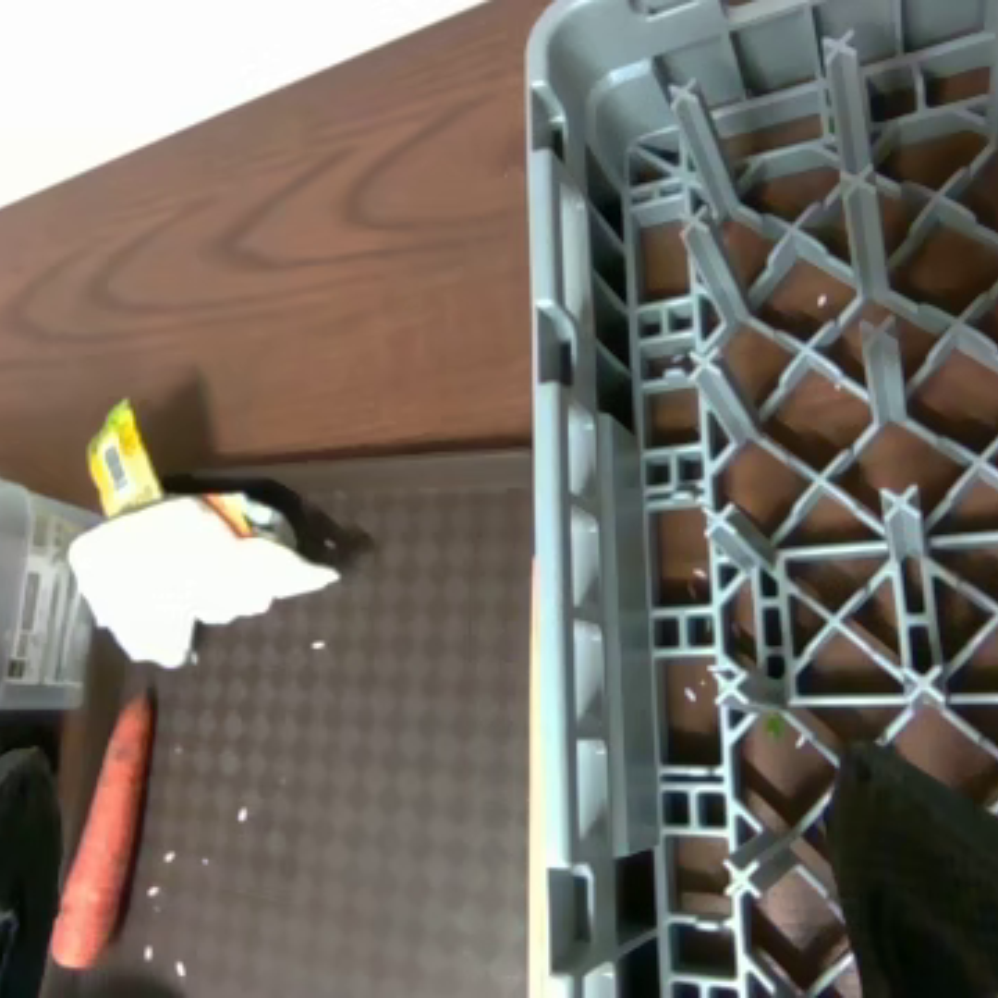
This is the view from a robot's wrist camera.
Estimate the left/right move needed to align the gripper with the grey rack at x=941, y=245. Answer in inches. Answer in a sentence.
The side offset from the fingertips to the grey rack at x=941, y=245 works out to 7.4 in right.
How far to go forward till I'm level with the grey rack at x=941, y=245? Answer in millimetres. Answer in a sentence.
The remaining forward travel before the fingers are even with the grey rack at x=941, y=245 is 290 mm.
